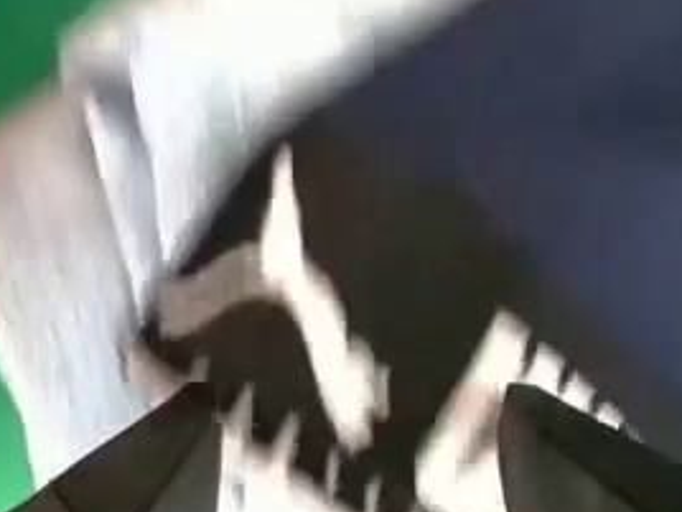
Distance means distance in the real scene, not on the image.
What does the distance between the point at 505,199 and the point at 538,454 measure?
0.102 m

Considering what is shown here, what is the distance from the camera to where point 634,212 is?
0.185m

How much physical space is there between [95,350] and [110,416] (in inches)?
0.52

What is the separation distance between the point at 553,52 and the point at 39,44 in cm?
12.1

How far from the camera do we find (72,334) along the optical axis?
0.510 feet

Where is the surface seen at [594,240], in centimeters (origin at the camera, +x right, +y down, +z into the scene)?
(5.4, -0.3, 18.6)

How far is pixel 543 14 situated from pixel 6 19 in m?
0.127

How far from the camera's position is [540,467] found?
0.091 m

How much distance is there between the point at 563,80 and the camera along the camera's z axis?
0.188m

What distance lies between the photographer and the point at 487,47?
0.188m

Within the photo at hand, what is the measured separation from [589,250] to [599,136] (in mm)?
25

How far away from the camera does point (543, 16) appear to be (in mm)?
188

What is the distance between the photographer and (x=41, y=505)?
68mm

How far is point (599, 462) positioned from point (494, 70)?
0.401 ft

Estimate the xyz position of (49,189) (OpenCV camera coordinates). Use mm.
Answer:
(-57, -13, 156)

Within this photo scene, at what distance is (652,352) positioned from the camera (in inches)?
7.29

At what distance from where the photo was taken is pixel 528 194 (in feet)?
0.611

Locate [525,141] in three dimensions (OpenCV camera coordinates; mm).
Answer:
(40, -25, 187)
